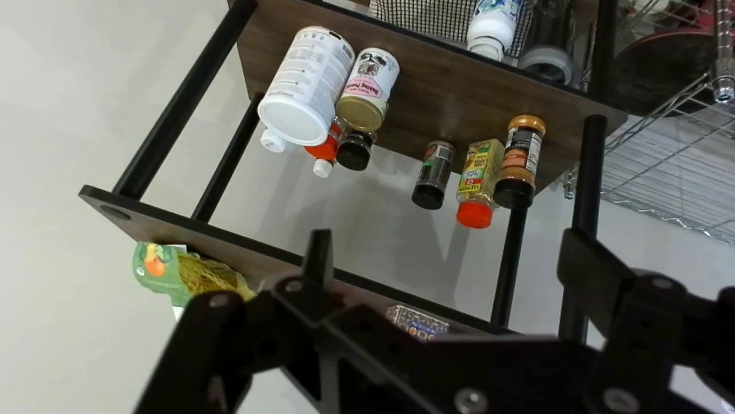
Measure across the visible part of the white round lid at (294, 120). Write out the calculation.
Physical size: about 10.3 cm
Opposite edges: (258, 112), (328, 129)
Size in the image = sqrt((328 - 258)^2 + (129 - 112)^2) = 72 px
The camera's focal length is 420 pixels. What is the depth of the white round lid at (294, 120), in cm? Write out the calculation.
Distance from the camera = focal length * physical size / size in the image = 420 * 10.3 / 72 = 60.1 cm
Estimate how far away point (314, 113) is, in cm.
56.7
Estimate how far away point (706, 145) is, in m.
1.083
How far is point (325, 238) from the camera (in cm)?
15.1
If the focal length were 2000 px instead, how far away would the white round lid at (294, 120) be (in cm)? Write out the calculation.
Distance from the camera = focal length * physical size / size in the image = 2000 * 10.3 / 72 = 286.1 cm
